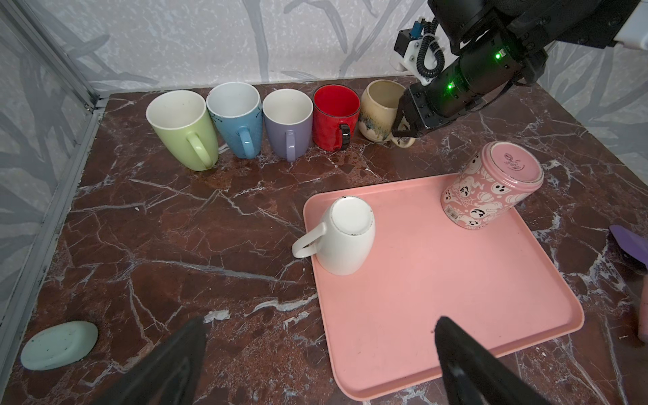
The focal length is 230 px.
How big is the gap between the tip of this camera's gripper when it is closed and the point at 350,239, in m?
0.166

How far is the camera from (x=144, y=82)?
1.710ft

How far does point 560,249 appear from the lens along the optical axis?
0.394 m

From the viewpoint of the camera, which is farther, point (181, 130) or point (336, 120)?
point (336, 120)

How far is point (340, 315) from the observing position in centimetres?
31.0

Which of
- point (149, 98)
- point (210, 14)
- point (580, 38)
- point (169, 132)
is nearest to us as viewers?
point (580, 38)

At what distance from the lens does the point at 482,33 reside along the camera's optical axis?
254mm

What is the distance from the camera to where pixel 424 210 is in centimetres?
40.6

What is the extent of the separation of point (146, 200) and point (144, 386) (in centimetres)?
39.6

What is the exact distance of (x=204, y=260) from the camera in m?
0.334

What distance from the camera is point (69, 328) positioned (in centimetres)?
25.8

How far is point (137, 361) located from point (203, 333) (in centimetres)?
27.7

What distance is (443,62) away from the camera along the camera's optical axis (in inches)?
12.51

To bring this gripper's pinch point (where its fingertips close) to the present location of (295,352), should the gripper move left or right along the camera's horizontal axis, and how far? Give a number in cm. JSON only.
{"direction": "left", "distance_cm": 3.5}

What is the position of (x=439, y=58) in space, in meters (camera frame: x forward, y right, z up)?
(0.317, 0.164, 0.187)

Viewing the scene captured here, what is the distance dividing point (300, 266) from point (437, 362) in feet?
0.706

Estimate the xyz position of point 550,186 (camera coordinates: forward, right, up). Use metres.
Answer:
(0.466, 0.468, 0.030)

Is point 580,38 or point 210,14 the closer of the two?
point 580,38

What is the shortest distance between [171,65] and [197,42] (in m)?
0.083

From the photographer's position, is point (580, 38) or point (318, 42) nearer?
point (580, 38)

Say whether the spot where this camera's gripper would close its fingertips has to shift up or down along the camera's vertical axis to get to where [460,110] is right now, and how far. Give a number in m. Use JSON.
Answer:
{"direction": "up", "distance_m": 0.169}

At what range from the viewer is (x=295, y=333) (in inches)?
11.71

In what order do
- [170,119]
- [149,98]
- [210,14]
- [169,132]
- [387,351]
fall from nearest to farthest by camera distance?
[387,351], [169,132], [170,119], [210,14], [149,98]

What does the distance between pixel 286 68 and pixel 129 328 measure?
566mm

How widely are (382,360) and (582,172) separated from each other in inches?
23.18

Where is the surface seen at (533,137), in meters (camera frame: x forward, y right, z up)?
(0.540, 0.504, 0.144)

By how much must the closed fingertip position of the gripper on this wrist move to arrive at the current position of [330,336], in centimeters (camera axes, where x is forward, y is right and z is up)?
(20.1, 1.0, -11.5)
